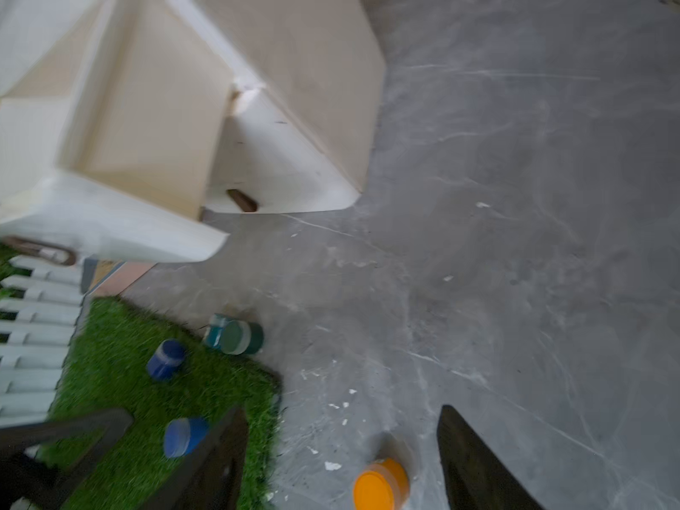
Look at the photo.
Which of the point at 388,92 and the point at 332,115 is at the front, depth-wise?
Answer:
point at 332,115
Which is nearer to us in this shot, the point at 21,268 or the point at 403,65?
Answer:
point at 403,65
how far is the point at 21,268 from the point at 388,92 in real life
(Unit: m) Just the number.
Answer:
0.716
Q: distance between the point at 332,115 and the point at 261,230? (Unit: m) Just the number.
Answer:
0.173
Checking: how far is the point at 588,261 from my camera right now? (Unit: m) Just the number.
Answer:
0.218
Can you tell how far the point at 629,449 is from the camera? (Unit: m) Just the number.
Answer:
0.180
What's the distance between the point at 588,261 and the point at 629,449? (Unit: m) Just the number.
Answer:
0.115
